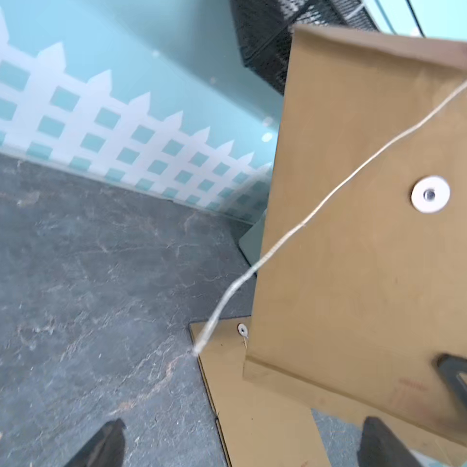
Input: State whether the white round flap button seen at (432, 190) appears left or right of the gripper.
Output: Right
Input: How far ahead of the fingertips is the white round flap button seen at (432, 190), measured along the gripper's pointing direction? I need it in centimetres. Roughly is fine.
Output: 16 centimetres
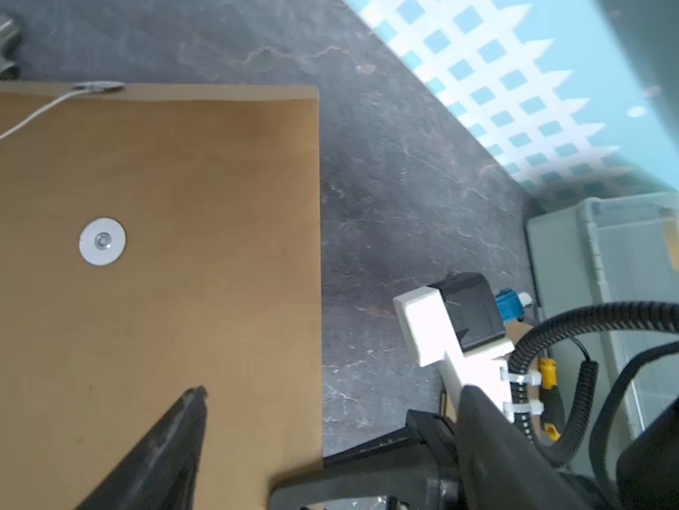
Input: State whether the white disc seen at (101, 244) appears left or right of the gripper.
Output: Left
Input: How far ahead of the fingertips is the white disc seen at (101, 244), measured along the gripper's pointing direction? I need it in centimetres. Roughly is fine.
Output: 11 centimetres
